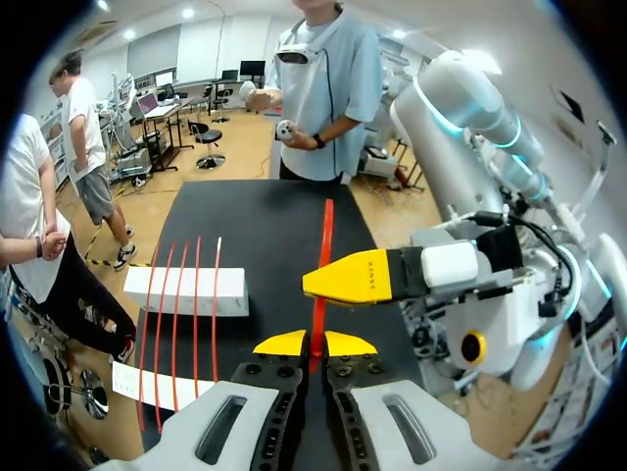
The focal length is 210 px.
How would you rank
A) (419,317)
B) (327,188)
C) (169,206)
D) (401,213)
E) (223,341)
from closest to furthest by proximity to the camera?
1. (223,341)
2. (327,188)
3. (419,317)
4. (169,206)
5. (401,213)

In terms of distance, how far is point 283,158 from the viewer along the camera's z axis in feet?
2.918

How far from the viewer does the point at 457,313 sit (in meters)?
0.135

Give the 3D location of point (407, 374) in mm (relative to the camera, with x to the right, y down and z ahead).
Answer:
(218, 323, 401)

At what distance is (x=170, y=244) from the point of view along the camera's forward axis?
498 millimetres

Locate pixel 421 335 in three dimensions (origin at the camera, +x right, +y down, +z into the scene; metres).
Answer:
(0.648, 0.580, 1.094)

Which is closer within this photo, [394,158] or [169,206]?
[169,206]

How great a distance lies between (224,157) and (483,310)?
2728mm

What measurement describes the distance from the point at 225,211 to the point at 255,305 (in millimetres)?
339

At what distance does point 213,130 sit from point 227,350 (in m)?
2.376

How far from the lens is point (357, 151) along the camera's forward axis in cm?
77.8

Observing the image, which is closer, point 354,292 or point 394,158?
point 354,292

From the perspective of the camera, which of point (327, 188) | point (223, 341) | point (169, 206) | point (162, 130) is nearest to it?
point (223, 341)

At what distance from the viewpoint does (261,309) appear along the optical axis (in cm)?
45.2

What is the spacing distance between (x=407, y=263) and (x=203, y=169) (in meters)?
2.541

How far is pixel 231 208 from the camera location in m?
0.640

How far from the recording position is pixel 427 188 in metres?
2.806

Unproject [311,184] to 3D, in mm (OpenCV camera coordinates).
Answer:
(-29, -229, 809)

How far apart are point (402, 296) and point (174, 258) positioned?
1.898 feet

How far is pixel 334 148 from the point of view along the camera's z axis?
2.460ft

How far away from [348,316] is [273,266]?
0.230 m

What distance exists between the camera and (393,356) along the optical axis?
0.430 m

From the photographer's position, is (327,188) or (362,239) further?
(327,188)
